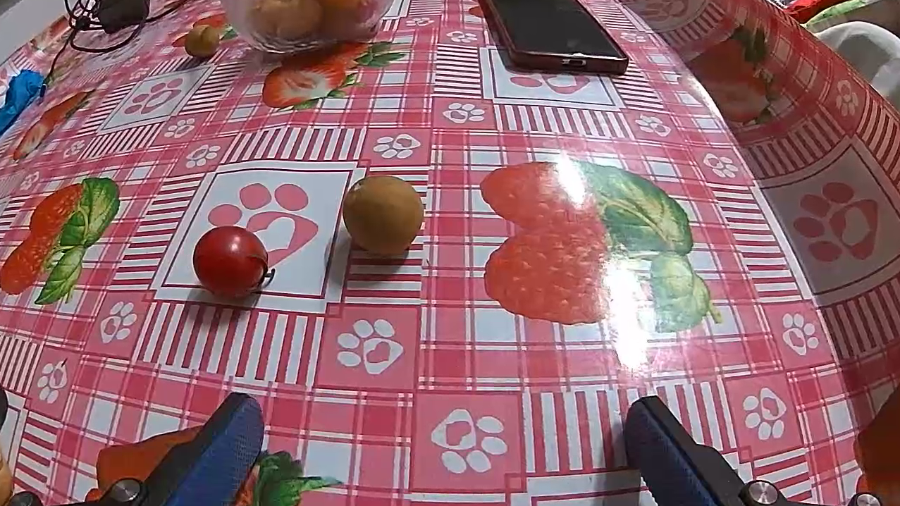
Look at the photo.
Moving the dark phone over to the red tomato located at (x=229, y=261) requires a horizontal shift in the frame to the left.
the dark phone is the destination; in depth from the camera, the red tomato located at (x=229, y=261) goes farther
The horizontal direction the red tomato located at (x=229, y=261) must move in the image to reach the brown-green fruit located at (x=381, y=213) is right.
